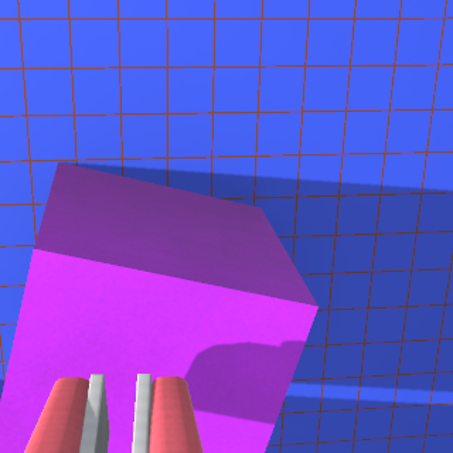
offset from gripper axis to the spot at pixel <252, 119>:
right: 1 inch, up: 1 inch
fingertip approach offset of the spot at pixel <252, 119>:
3 inches
